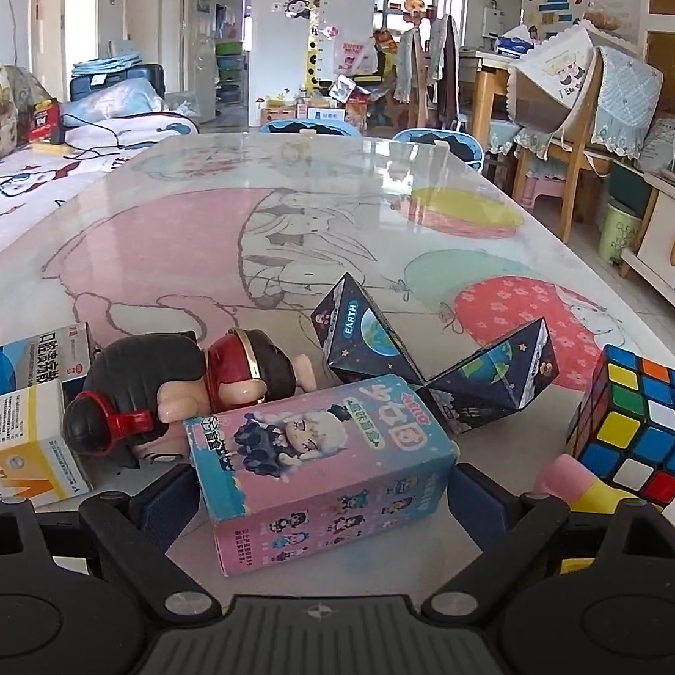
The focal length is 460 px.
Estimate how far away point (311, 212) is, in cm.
41.7
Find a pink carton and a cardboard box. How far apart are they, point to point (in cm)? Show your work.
Pink carton: at (306, 474), depth ≈ 12.1 cm
Cardboard box: at (1, 447), depth ≈ 12.5 cm
Offset across the image ≈ 10.6 cm
Depth offset = 12.5 - 12.1 = 0.4 cm
Distance = sqrt(offset across the image^2 + depth offset^2) = sqrt(10.6^2 + 0.4^2) = 10.6 cm
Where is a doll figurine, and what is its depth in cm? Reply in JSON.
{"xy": [143, 383], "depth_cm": 14.2}
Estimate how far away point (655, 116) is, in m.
1.265
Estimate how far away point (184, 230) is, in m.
0.370
